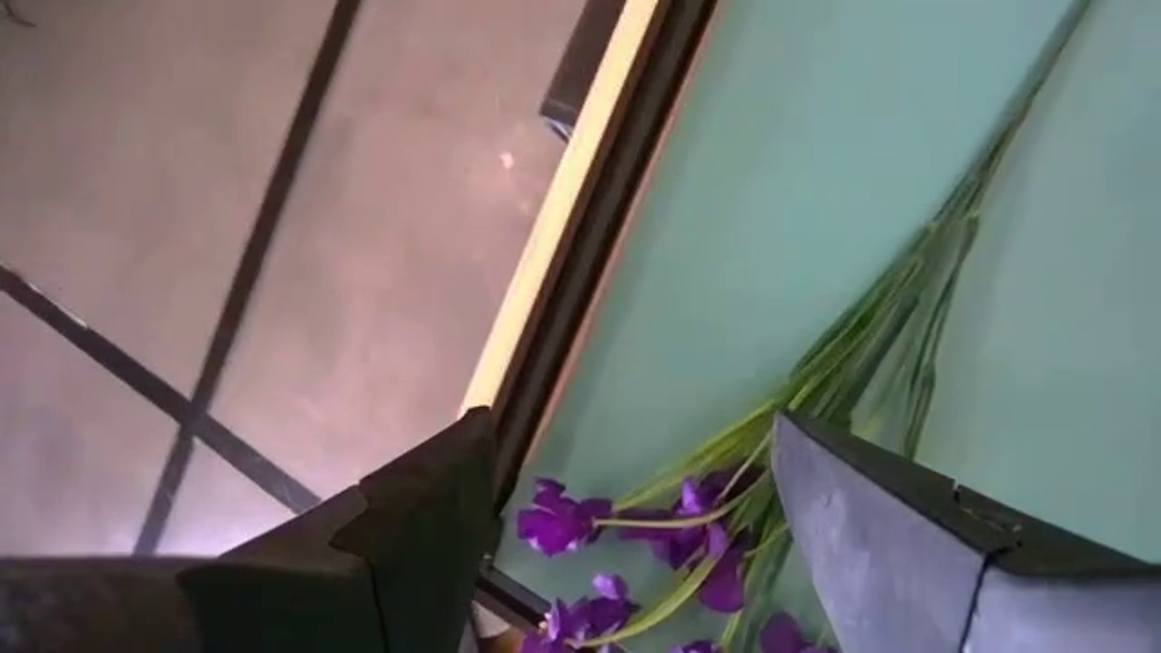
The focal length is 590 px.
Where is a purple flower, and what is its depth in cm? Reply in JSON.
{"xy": [554, 525], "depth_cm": 24.2}
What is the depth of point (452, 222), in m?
1.267
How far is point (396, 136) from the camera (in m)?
1.319
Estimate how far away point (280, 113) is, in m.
1.428
